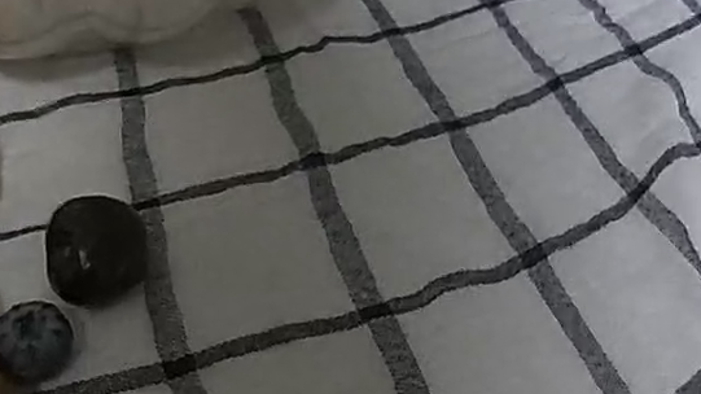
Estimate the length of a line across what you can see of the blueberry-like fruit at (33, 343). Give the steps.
Actual size ≈ 2.0 cm
Endpoints: (14, 305), (50, 377)
Size in pixels = √((50 − 14)² + (377 − 305)²) = 80 px
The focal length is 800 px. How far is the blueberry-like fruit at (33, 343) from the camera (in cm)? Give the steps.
Depth = focal length × actual size ÷ size in pixels = 800 × 2.0 ÷ 80 = 20.0 cm
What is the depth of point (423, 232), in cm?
22.8
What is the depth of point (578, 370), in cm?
19.5
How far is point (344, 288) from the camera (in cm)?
21.5
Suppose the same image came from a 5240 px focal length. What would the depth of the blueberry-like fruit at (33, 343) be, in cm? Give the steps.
Depth = focal length × actual size ÷ size in pixels = 5240 × 2.0 ÷ 80 = 131.0 cm
